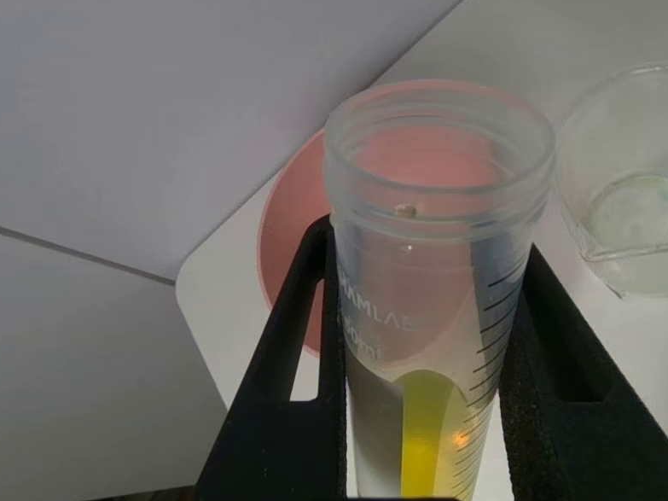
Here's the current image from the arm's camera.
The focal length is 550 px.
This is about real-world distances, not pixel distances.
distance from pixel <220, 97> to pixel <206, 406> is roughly 46 cm
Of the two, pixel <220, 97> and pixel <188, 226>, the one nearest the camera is pixel <220, 97>.
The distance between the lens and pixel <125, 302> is 46 cm.
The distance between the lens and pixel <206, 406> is 70 cm.
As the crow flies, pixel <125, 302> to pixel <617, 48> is 41 cm.
